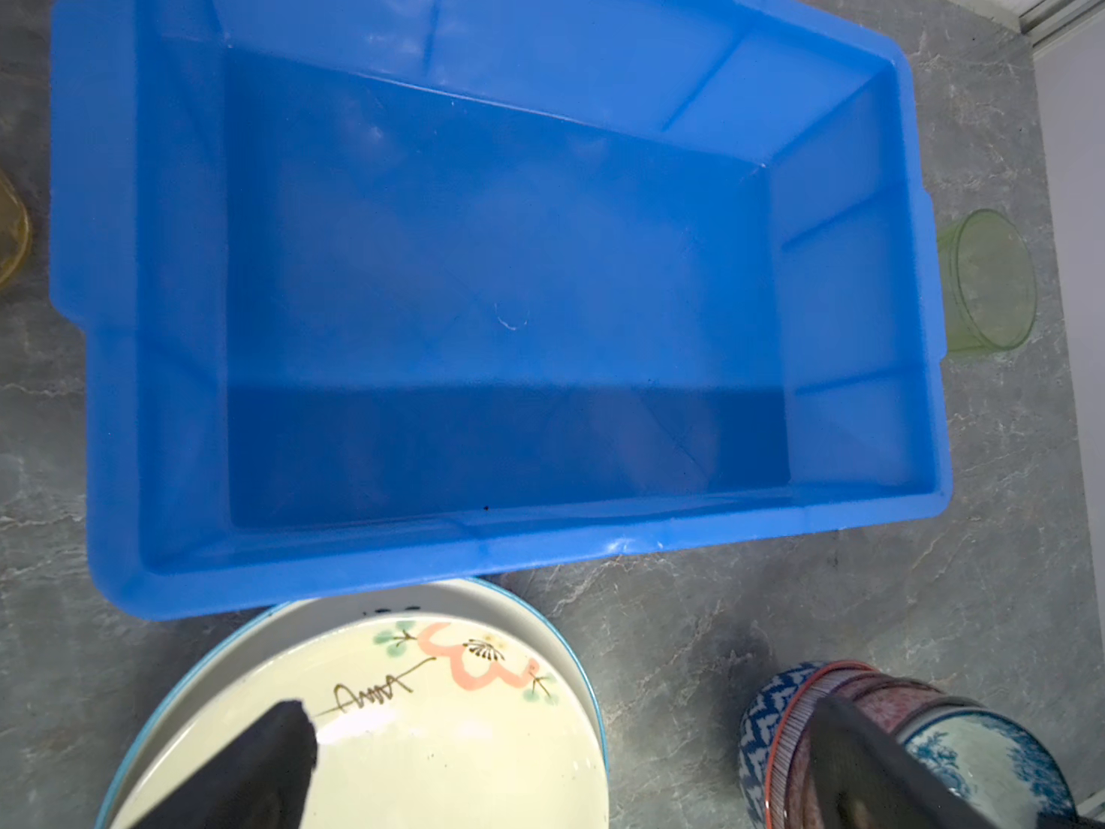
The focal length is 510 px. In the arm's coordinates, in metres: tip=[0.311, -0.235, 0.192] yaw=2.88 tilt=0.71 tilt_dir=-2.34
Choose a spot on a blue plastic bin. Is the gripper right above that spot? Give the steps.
Blue plastic bin: at (498, 279)
Spot straight below the gripper: (424, 613)
Error right in the picture ≈ 0.041 m
Error up in the picture ≈ 0.160 m
Picture right, in the arm's axes = (cos(yaw), sin(yaw)) = (cos(2.88), sin(2.88)) = (-0.966, 0.259)
Picture up, in the arm's axes = (-sin(yaw), cos(yaw)) = (-0.259, -0.966)
Move = error right × picture right + error up × picture up = 0.041 × (-0.966, 0.259) + 0.160 × (-0.259, -0.966) = (-0.081, -0.144) m
Target = tip + move = (0.311, -0.235) + (-0.081, -0.144) = (0.230, -0.379) m
Length of the move = √((-0.081)² + (-0.144)²) = 0.165 m
Lined up (within 0.02 m)? 0.165 ≥ 0.02, so no
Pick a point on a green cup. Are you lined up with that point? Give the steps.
Green cup: at (988, 273)
Spot straight below the gripper: (424, 613)
Error right in the picture ≈ 0.323 m
Error up in the picture ≈ 0.174 m
Picture right, in the arm's axes = (cos(yaw), sin(yaw)) = (cos(2.88), sin(2.88)) = (-0.966, 0.259)
Picture up, in the arm's axes = (-sin(yaw), cos(yaw)) = (-0.259, -0.966)
Move = error right × picture right + error up × picture up = 0.323 × (-0.966, 0.259) + 0.174 × (-0.259, -0.966) = (-0.357, -0.084) m
Target = tip + move = (0.311, -0.235) + (-0.357, -0.084) = (-0.046, -0.319) m
Length of the move = √((-0.357)² + (-0.084)²) = 0.367 m
Lined up (within 0.02 m)? 0.367 ≥ 0.02, so no
